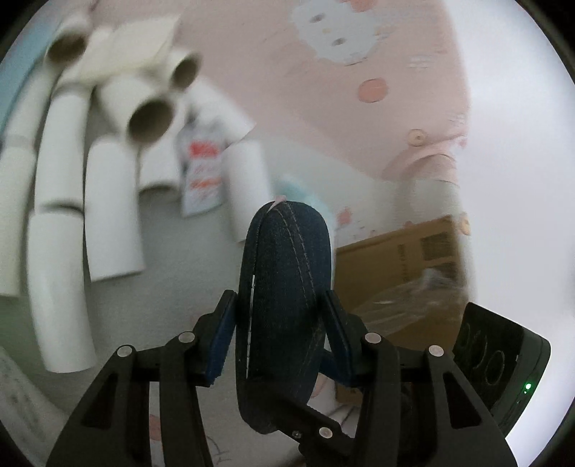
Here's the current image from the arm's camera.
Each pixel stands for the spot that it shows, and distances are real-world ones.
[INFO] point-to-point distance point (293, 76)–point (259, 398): 40.6 cm
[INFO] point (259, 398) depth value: 9.8 cm
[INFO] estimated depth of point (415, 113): 41.4 cm
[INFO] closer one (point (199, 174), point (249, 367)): Point (249, 367)
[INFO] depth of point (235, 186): 22.4 cm
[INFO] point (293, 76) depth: 29.0 cm
